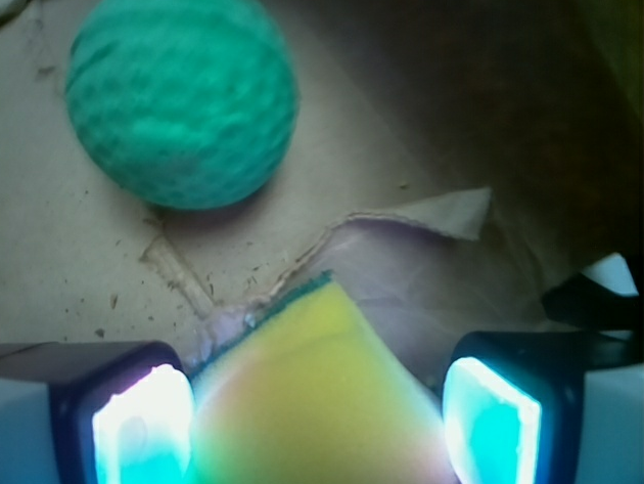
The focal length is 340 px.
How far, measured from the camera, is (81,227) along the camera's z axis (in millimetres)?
73

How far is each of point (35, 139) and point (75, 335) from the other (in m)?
0.05

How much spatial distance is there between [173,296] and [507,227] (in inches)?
3.68

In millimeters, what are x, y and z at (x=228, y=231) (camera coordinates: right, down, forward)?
(-24, -3, 86)

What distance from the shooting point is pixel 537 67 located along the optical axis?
3.51 inches

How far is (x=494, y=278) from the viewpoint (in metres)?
0.09

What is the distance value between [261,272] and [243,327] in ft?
0.05

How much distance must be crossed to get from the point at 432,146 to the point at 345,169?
29 mm

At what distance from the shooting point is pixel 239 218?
0.09 metres

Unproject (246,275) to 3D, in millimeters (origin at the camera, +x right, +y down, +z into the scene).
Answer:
(-19, 9, 85)

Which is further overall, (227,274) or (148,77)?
(227,274)

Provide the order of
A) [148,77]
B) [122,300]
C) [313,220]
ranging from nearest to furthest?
[148,77] < [122,300] < [313,220]

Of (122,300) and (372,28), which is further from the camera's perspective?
(372,28)

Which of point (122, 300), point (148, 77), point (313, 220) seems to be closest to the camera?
point (148, 77)

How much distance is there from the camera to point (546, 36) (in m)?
0.09

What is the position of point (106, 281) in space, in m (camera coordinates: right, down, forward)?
(-0.049, 0.009, 0.073)

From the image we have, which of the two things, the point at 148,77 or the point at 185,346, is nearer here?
the point at 148,77

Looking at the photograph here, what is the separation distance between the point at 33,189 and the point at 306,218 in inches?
2.63

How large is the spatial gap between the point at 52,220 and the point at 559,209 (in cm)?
13.3

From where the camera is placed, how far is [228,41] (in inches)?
2.04

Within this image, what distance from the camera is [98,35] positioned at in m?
0.05

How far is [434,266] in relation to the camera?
9.1 cm

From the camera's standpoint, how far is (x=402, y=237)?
90mm
